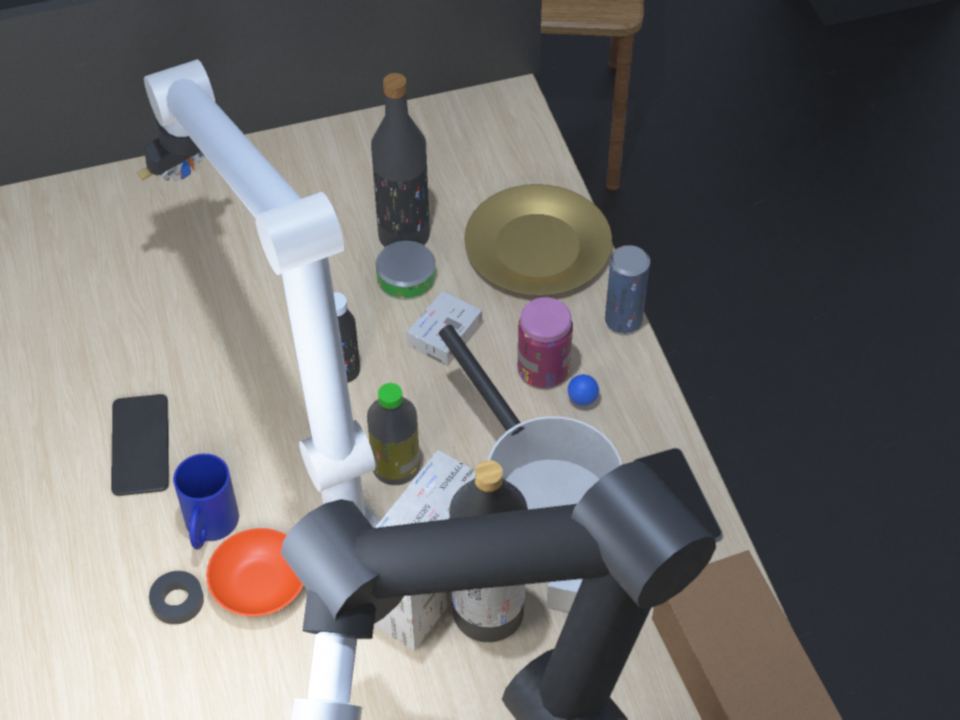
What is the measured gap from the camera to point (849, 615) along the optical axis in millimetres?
2828

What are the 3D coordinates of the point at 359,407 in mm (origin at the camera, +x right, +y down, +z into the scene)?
(-162, 64, 2161)

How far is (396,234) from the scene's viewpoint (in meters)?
2.294

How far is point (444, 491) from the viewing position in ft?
6.067

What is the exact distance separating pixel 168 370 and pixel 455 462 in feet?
1.722

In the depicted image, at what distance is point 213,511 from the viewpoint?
1.984 m

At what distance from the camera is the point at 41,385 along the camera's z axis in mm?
2185

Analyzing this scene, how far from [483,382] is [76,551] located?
21.91 inches

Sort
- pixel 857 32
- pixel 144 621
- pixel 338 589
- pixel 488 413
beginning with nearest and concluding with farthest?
pixel 338 589, pixel 144 621, pixel 488 413, pixel 857 32

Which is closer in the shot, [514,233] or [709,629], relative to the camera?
[709,629]

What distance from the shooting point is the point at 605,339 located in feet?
7.314

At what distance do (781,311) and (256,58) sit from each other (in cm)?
133.1

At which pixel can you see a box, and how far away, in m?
(439, 317), 2.213 m

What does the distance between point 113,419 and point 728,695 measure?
88.9 centimetres

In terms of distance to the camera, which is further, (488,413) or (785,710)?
(488,413)

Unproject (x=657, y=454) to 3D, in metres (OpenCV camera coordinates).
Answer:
(0.232, 0.124, 2.104)

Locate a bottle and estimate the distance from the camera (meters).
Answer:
(393,436), 1.996 meters

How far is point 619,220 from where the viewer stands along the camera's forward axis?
11.125 feet

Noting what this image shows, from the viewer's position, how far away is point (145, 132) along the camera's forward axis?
240.9cm
